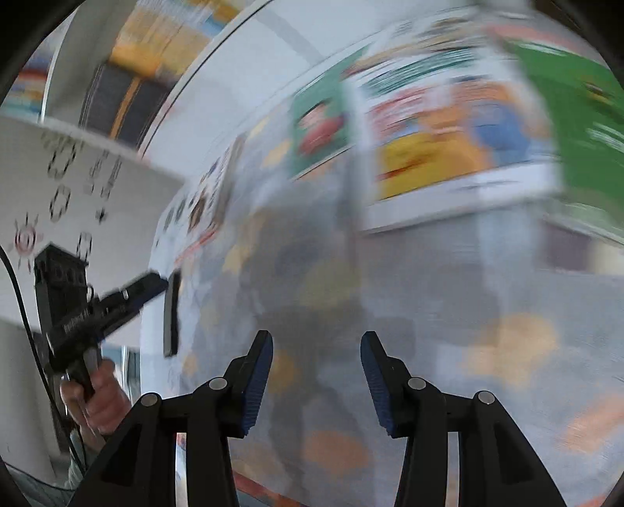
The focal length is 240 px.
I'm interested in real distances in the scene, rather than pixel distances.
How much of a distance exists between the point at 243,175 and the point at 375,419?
1.145 ft

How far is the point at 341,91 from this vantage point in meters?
0.237

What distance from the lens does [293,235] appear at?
0.221 m

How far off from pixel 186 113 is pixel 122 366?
63.63 inches

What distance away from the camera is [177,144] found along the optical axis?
18.69 inches

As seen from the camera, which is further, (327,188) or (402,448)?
(327,188)

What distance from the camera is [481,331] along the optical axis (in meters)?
0.107

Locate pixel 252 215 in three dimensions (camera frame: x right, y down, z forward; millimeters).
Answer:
(-74, -72, 277)

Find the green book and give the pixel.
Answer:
(577,117)

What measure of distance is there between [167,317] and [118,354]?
1.426 metres

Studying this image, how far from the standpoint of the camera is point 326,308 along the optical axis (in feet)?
0.582

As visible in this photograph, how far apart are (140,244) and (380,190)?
1771mm

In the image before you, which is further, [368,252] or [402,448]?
[368,252]

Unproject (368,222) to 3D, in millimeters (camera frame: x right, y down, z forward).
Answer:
(40, -39, 171)

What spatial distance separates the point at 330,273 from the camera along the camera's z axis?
0.599 ft

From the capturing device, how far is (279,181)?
0.262m

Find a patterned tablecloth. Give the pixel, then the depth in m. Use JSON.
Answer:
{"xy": [448, 312], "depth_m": 0.122}

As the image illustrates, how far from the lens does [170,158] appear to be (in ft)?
1.677

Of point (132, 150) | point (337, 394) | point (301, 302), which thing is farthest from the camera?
point (132, 150)
